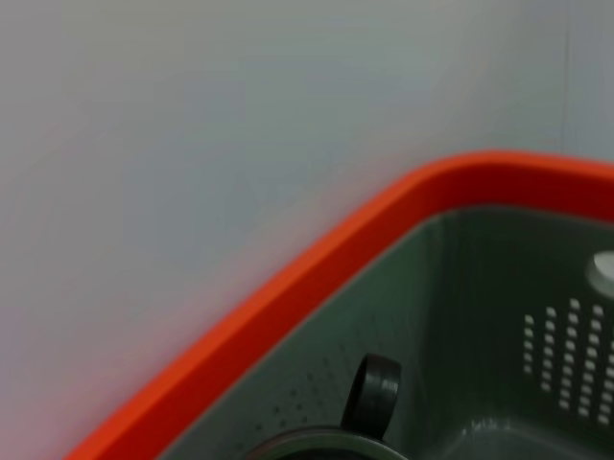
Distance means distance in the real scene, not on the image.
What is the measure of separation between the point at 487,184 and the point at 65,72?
17.1 cm

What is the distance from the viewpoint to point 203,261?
206 mm

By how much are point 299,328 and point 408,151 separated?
0.097m

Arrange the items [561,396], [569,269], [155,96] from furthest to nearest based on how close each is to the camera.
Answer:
1. [561,396]
2. [569,269]
3. [155,96]

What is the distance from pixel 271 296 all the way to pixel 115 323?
56 mm

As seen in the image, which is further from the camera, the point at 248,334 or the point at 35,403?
the point at 248,334

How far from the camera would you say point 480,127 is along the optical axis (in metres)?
0.303

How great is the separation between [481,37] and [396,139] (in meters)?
0.068

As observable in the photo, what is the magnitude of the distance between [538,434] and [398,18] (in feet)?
0.817

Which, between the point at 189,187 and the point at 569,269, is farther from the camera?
the point at 569,269

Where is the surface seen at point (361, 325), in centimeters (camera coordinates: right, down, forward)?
(2.7, 4.1, 25.9)

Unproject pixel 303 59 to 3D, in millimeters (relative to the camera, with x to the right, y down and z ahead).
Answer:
(1, -61, 206)

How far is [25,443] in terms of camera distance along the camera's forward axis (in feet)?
0.598

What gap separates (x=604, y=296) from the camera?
0.257 meters

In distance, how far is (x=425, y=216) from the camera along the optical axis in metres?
0.258

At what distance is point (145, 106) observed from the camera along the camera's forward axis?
0.170 meters

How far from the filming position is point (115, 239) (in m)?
0.178

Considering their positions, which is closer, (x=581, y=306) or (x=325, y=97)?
(x=325, y=97)

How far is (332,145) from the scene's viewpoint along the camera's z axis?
23.2cm

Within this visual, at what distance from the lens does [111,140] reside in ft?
0.546

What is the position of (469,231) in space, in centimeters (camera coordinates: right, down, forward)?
(7.6, -0.1, 26.6)

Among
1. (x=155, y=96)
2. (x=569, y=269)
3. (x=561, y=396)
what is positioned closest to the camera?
(x=155, y=96)

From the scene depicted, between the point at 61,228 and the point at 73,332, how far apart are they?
3.5cm
